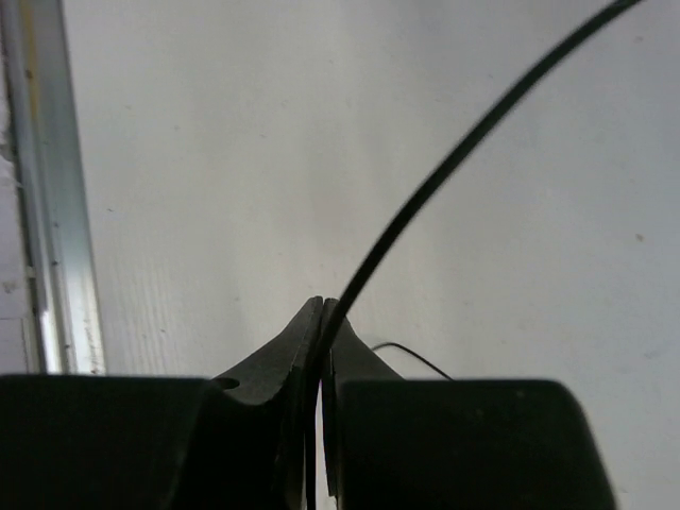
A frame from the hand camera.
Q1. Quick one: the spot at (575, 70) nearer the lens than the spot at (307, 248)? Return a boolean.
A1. false

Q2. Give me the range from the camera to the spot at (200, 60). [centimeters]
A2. 32.9 cm

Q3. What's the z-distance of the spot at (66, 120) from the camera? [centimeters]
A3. 30.9 cm

